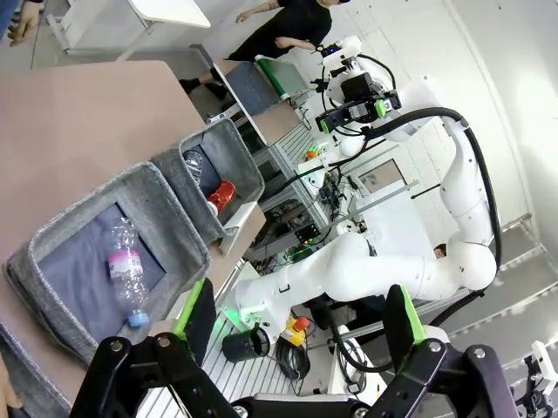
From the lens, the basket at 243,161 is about 848 millimetres away.
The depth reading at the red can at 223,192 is 755 millimetres.
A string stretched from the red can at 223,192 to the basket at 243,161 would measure 136 millimetres.
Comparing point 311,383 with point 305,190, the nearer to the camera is point 311,383.
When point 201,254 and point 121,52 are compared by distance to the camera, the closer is point 201,254.
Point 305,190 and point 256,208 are 892 millimetres apart.
